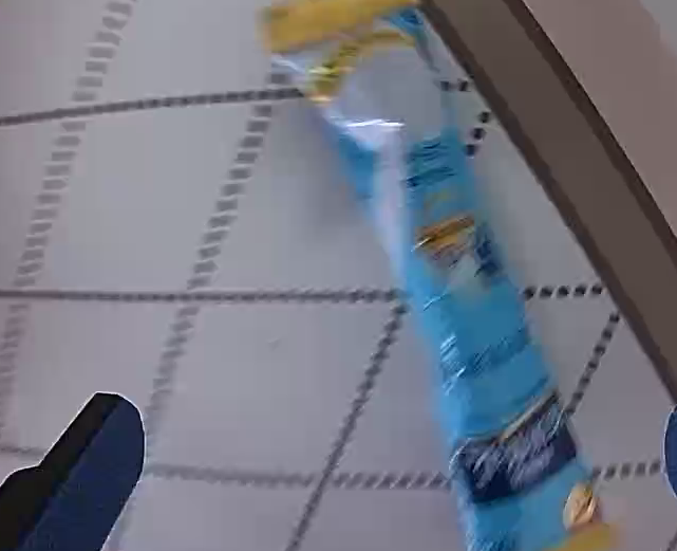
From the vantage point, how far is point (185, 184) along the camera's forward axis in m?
0.19

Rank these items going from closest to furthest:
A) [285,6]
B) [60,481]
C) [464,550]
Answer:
1. [60,481]
2. [285,6]
3. [464,550]

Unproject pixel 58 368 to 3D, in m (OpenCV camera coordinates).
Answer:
(-0.097, 0.033, 0.210)

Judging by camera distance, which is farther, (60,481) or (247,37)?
(247,37)

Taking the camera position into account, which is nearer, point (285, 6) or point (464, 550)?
point (285, 6)

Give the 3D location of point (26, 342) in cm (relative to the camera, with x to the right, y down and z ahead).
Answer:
(-11.0, 2.5, 21.0)

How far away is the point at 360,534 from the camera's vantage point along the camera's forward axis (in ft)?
0.67

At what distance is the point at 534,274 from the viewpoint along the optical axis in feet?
0.60

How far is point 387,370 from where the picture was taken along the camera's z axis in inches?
7.63

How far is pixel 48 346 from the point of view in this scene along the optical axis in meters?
0.21

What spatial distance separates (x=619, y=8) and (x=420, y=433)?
14.2 centimetres

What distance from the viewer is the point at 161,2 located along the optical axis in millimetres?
185

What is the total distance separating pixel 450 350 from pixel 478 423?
0.02m

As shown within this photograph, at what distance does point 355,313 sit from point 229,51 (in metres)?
0.09

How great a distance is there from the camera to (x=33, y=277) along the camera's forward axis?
0.20m

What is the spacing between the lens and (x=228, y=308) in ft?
0.65

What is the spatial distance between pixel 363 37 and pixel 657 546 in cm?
19.2

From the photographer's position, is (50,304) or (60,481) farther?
(50,304)

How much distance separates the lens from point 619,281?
0.18m

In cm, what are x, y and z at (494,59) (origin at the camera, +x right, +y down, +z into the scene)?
(4.4, -6.1, 17.4)

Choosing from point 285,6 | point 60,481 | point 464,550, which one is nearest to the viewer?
point 60,481

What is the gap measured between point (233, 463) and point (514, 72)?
0.15 m

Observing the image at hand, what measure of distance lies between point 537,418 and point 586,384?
22 millimetres
